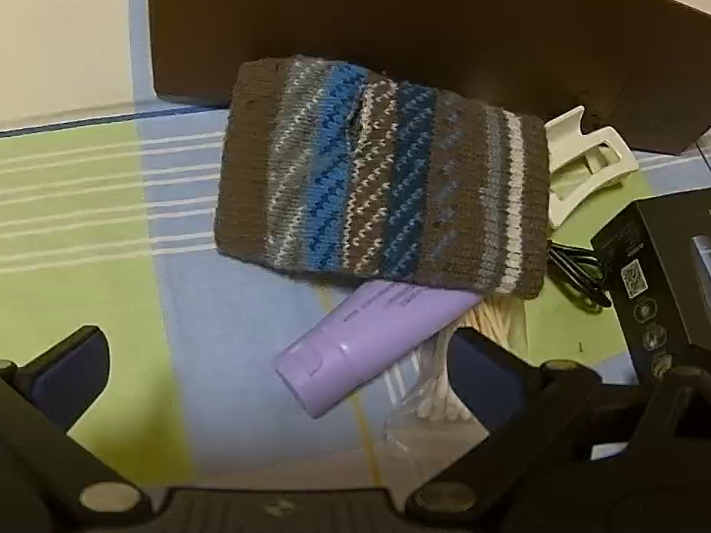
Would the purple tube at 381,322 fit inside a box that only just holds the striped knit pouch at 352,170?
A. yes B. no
A
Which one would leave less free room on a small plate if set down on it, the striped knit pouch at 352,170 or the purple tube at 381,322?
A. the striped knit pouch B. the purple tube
A
